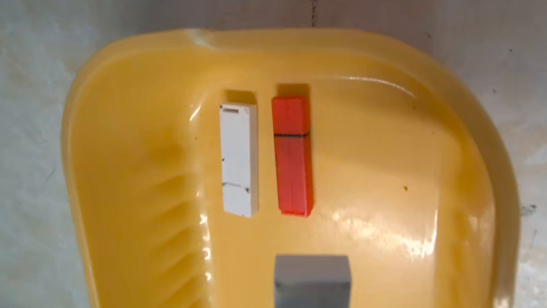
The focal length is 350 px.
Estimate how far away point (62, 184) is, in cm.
25.0
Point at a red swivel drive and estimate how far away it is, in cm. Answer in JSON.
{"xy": [291, 113], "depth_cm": 15.8}
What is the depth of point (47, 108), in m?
0.237
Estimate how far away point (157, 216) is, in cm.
16.8
